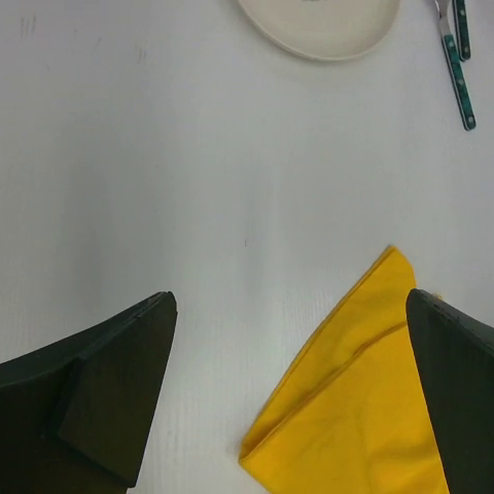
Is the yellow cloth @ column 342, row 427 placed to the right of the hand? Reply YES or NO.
YES
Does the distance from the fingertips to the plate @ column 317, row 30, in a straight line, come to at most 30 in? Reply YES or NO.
YES
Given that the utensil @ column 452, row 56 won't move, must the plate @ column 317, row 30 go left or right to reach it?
right
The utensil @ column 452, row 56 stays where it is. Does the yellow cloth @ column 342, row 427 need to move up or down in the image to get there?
up
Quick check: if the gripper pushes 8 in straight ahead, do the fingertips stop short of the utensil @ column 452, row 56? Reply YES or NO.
YES
